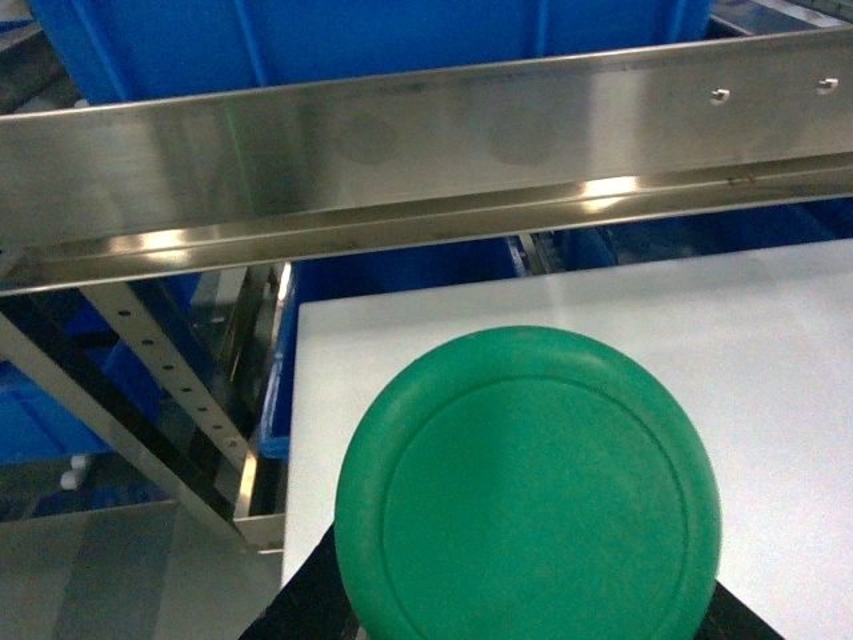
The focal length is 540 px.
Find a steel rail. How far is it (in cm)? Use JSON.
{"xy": [401, 148], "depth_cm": 26.3}
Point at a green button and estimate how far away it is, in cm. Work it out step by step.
Pixel: (529, 487)
Edge pixels: (337, 483), (716, 483)
Apparent size = 716 − 337 = 379 px
Physical size ≈ 4.6 cm
Distance = focal length × physical size ÷ apparent size = 540 × 4.6 ÷ 379 = 6.6 cm
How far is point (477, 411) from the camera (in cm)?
6.3
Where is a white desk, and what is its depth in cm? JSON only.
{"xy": [747, 347], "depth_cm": 36.5}
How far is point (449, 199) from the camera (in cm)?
30.2
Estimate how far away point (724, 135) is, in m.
0.281
